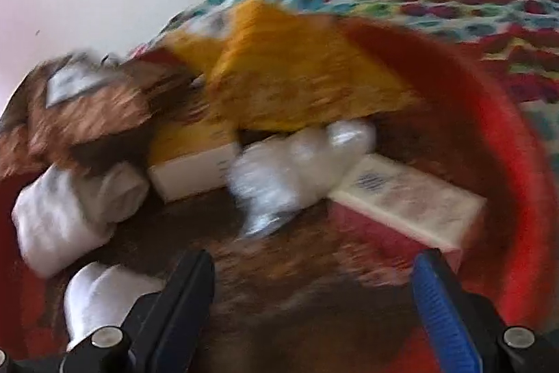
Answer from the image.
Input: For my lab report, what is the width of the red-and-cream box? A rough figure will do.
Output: approx. 40mm
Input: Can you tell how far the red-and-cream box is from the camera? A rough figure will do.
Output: approx. 173mm
